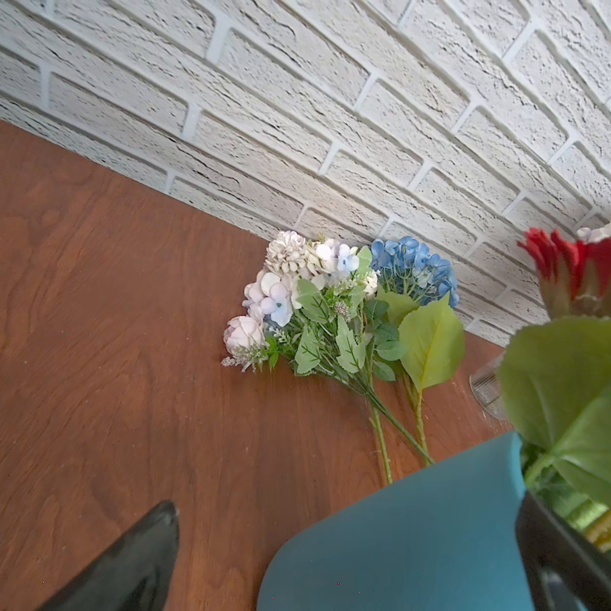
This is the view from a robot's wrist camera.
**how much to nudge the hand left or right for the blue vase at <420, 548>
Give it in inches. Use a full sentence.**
The TCP must translate sideways to align with the blue vase at <420, 548>, by 1.2 in right.

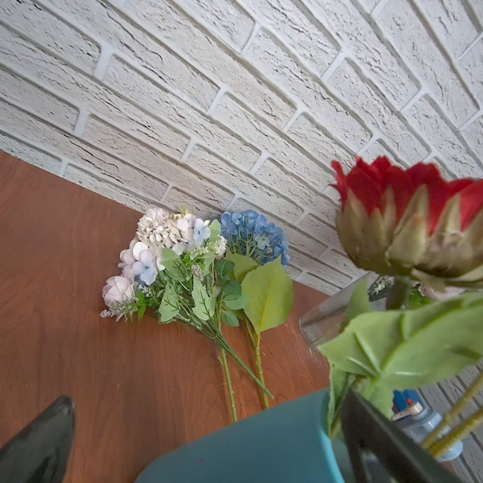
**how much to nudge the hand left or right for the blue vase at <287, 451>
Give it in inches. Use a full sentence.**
The TCP must translate sideways to align with the blue vase at <287, 451>, by 1.5 in right.

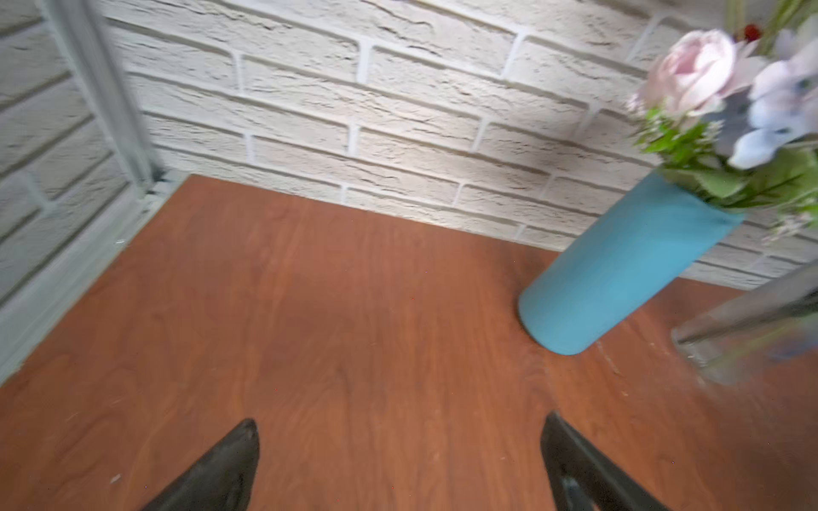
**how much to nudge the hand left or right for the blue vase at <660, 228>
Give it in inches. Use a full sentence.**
The TCP must translate sideways to align with the blue vase at <660, 228>, by 9.2 in right.

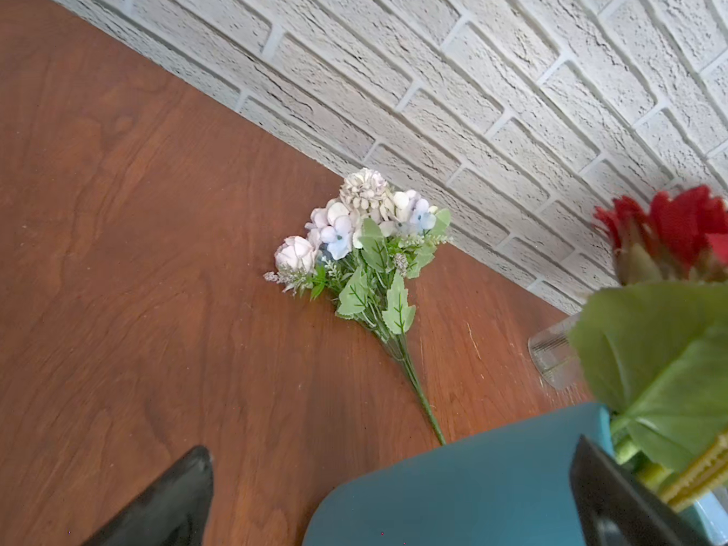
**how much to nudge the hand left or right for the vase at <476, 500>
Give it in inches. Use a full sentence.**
The TCP must translate sideways to align with the vase at <476, 500>, by 1.4 in right.

